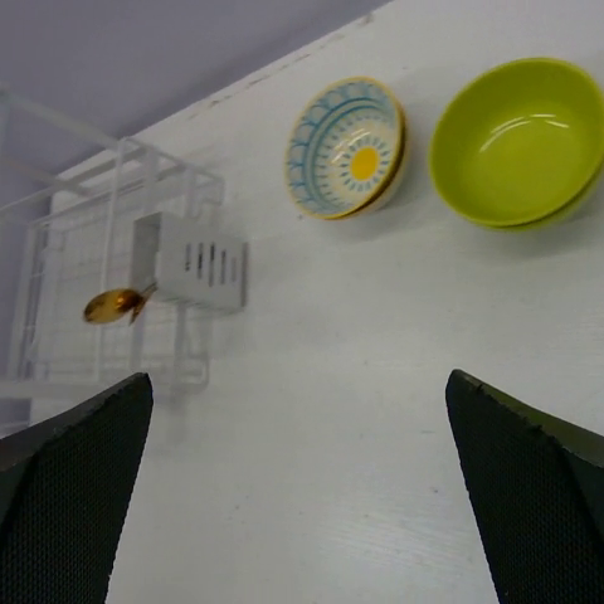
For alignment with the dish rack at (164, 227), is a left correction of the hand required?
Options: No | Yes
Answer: Yes
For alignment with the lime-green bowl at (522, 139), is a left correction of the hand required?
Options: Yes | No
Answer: No
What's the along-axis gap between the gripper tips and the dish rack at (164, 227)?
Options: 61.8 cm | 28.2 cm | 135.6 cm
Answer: 28.2 cm
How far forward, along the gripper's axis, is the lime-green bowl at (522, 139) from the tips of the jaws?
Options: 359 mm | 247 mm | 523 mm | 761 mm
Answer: 247 mm
